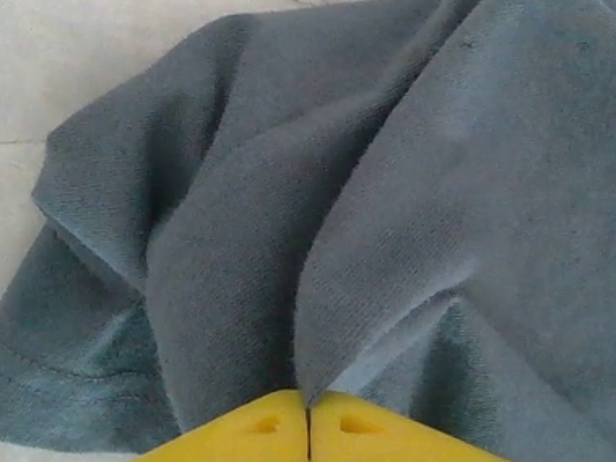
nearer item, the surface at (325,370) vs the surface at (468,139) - The surface at (325,370).
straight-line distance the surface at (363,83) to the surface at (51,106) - 7 centimeters.
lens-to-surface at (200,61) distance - 14 centimeters.
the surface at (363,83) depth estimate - 15 centimeters.
